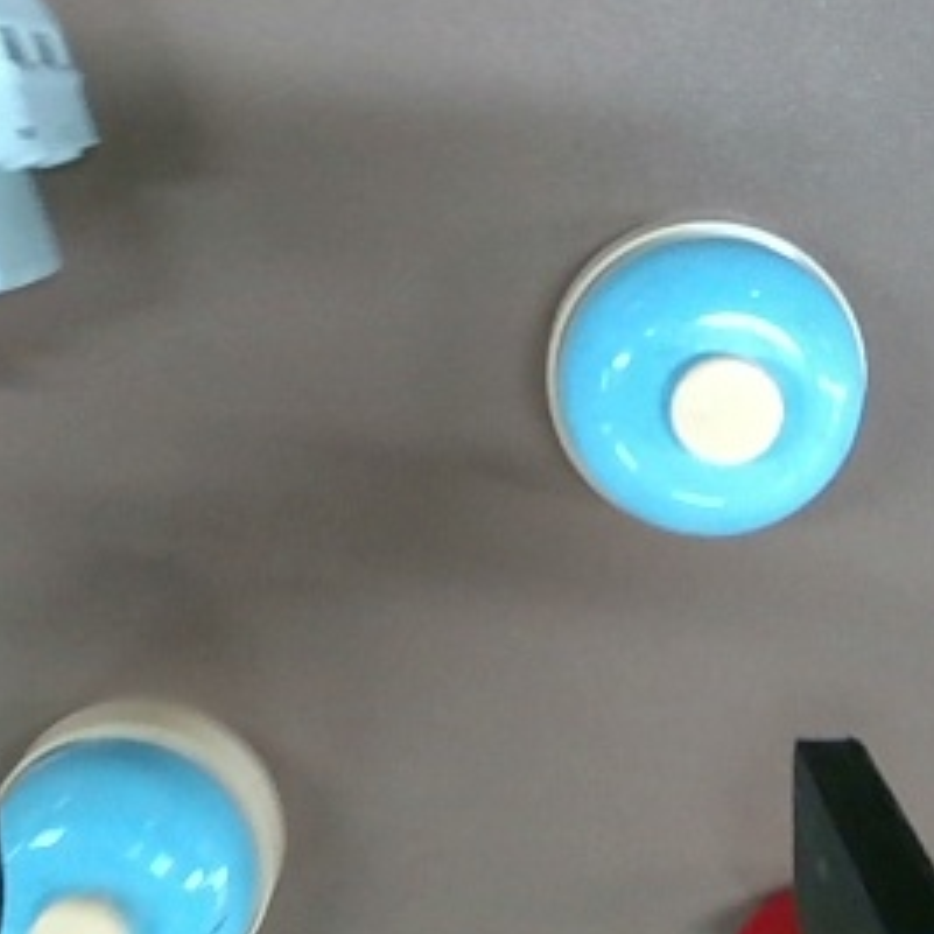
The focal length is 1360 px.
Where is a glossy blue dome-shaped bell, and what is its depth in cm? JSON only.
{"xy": [704, 358], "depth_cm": 24.7}
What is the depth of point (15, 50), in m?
0.256
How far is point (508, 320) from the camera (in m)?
0.285
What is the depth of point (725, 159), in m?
0.278
